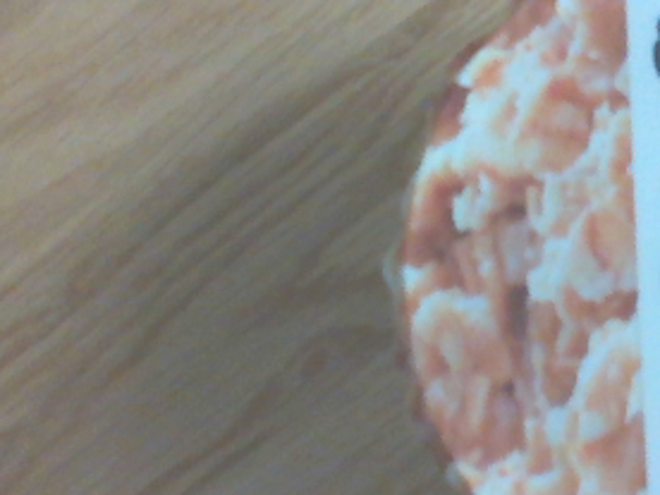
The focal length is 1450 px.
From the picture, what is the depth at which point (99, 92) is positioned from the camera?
0.285 meters

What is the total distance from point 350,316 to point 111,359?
0.045m

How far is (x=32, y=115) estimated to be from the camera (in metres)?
0.287

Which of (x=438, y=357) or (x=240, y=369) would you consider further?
(x=240, y=369)

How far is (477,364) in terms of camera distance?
0.542 ft

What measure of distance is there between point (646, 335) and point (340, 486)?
0.098 meters

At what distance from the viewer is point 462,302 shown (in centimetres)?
16.8

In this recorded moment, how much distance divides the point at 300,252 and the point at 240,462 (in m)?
0.039

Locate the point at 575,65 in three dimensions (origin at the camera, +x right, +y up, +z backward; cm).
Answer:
(3.0, 2.2, -17.3)

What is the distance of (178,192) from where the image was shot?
0.896ft

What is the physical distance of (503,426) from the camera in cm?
16.2

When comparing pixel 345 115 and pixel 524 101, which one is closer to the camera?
pixel 524 101

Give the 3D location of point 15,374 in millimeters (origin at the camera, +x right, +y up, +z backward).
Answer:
(-57, -23, -270)

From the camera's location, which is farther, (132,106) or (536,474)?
(132,106)

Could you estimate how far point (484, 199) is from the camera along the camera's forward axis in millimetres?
171

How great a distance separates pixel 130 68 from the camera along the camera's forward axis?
285 mm

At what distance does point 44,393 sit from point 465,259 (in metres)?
0.121

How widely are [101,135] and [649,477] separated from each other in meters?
0.155

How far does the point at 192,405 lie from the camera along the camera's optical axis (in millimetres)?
259

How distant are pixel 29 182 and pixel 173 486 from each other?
68mm

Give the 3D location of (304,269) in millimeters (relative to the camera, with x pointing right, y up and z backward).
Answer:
(-5, -4, -262)
